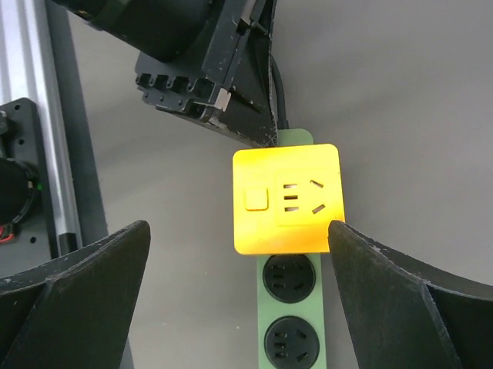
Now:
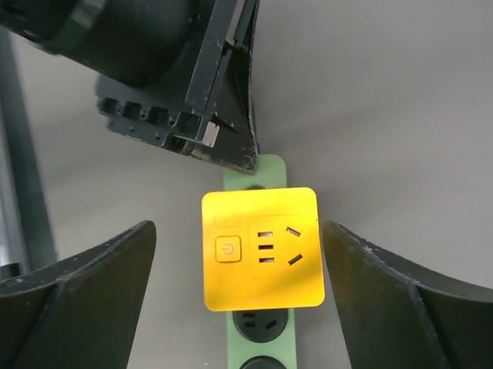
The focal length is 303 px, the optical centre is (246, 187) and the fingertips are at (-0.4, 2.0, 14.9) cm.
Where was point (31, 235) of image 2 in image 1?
[84, 210]
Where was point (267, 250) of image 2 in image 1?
[292, 200]
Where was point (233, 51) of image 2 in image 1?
[251, 31]
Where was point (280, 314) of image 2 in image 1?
[307, 277]
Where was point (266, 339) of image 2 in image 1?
[295, 300]
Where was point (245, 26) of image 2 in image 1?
[261, 7]
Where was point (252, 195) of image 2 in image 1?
[278, 151]
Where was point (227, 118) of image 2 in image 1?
[246, 95]
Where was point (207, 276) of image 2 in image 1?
[237, 222]
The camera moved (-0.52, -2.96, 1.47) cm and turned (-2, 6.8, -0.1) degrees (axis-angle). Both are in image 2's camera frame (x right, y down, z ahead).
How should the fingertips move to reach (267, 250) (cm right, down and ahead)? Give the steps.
In image 1: (292, 200)
Lens distortion: small
Corrected for the turn = (292, 200) rotated by (2, -6.8, 0.1) degrees = (256, 189)
Disparity in y = 189 − 250 = -61 px
Pixels from centre = 189 − 187 = 2 px
Depth = (focal length × move down − pixels from centre × move ahead) ÷ disparity = (303 × (-2.96) − 2 × 1.47) ÷ (-61) = (-896.88 − 2.94) ÷ (-61) = -899.82 ÷ (-61) = 14.8 cm
Right of the camera = (x − centre x) × depth ÷ focal length = (267 − 246) × 14.8 ÷ 303 = 1.0 cm
Down from the camera = (y − centre y) × depth ÷ focal length = (250 − 187) × 14.8 ÷ 303 = 3.1 cm
Offset = (right, down, depth) − fingertips = (1.0, 3.1, 14.8) − (-0.4, 2.0, 14.9) = (1.4, 1.1, -0.1) cm
Between the fingers? yes
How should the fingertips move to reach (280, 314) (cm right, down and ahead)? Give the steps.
In image 1: (307, 277)
Lens distortion: small
Corrected for the turn = (307, 277) rotated by (2, -6.8, 0.1) degrees = (270, 264)
Disparity in y = 264 − 314 = -50 px
Pixels from centre = 264 − 187 = 77 px
Depth = (focal length × move down − pixels from centre × move ahead) ÷ disparity = (303 × (-2.96) − 77 × 1.47) ÷ (-50) = (-896.88 − 113.19) ÷ (-50) = -1010.07 ÷ (-50) = 20.2 cm
Right of the camera = (x − centre x) × depth ÷ focal length = (280 − 246) × 20.2 ÷ 303 = 2.3 cm
Down from the camera = (y − centre y) × depth ÷ focal length = (314 − 187) × 20.2 ÷ 303 = 8.5 cm
Offset = (right, down, depth) − fingertips = (2.3, 8.5, 20.2) − (-0.4, 2.0, 14.9) = (2.7, 6.5, 5.3) cm
Between the fingers? no
